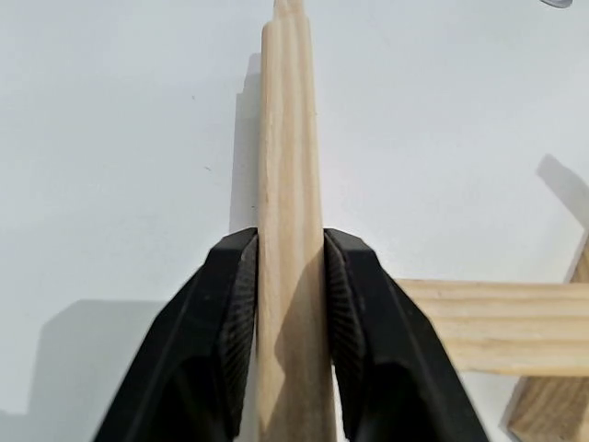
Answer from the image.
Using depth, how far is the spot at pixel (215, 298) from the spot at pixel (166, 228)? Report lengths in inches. 2.8
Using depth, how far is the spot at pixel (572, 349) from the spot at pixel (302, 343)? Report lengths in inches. 3.6
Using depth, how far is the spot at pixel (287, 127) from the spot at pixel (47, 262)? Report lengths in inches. 4.2
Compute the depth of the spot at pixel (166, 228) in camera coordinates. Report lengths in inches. 4.7
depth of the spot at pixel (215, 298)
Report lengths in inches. 2.5
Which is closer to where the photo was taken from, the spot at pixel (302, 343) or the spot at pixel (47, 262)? spot at pixel (302, 343)
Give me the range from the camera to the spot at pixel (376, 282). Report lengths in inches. 2.6
